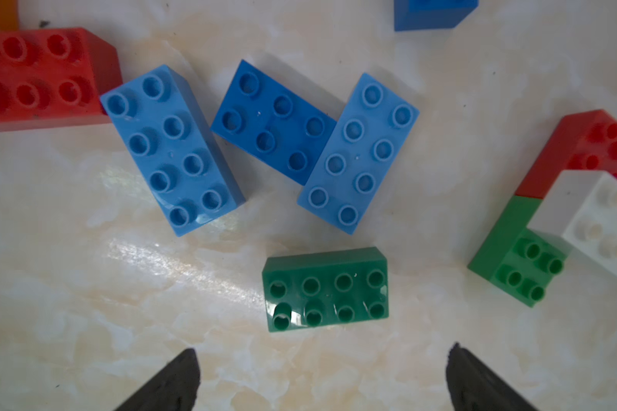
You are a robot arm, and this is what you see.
Rotate this image 180 degrees: would the green lego brick near column 324, row 288 then appear lower than the white lego brick near column 592, row 217?
=> no
Starting at the white lego brick near column 592, row 217 in the picture, which direction, right or left, leads horizontally to the green lego brick near column 324, row 288?
=> left
If sunlight bounced off a mirror at the green lego brick near column 324, row 288 and landed on the white lego brick near column 592, row 217, which way in the frame would the reflected light travel, right or left?
=> right
Using the usual image convention with the origin at the top-left corner, which has a greater row index: the white lego brick near column 592, row 217 or the green lego brick near column 324, row 288?
=> the green lego brick
